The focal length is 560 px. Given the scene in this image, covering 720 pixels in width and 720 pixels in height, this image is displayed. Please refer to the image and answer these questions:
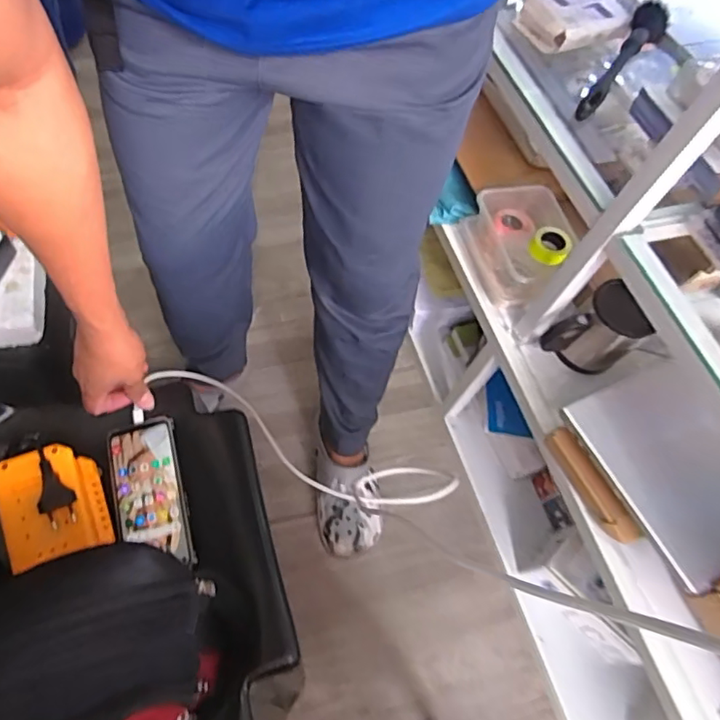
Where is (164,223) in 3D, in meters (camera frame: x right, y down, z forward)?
(-0.216, -0.150, 0.584)

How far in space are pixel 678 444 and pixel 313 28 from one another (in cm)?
59.5

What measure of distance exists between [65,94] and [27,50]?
0.162 ft

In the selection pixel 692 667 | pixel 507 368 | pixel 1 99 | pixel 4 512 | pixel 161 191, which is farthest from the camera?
pixel 507 368

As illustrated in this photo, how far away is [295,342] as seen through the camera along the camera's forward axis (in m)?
1.184

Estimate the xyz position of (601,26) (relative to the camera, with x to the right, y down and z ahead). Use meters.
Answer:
(0.308, -0.447, 0.817)

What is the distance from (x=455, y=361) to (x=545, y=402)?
0.315 meters

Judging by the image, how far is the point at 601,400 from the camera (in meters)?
0.755

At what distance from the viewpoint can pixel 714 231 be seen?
26.48 inches

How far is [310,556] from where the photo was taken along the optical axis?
3.234ft

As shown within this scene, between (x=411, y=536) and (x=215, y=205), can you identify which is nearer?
(x=215, y=205)

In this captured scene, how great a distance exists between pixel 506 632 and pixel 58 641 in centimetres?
82.6

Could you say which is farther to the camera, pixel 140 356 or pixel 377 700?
pixel 377 700

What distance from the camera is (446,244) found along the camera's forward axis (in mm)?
965

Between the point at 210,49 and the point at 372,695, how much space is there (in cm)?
90.9

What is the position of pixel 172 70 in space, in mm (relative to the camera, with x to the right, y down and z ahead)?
(-168, -257, 470)

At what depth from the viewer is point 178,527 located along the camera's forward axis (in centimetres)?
57.1

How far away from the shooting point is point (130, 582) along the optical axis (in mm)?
352

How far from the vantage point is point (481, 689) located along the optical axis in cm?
96.5

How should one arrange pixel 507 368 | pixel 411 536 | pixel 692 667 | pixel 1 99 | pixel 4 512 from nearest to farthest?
pixel 1 99
pixel 4 512
pixel 692 667
pixel 507 368
pixel 411 536

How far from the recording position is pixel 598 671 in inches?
37.60

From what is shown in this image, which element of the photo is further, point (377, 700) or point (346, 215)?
point (377, 700)

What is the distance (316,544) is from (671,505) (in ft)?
1.735
